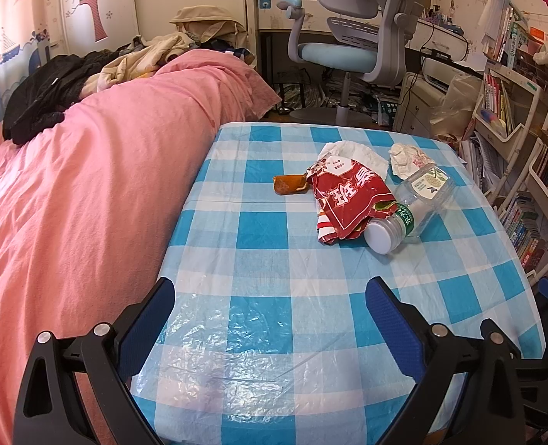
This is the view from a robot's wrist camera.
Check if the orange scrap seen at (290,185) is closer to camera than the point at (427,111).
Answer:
yep
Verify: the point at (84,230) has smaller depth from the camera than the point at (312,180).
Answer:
yep
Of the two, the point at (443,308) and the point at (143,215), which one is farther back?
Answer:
point at (143,215)
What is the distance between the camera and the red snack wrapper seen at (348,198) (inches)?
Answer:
10.3
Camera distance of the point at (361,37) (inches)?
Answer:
21.2
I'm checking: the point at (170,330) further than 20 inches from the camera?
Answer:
nope
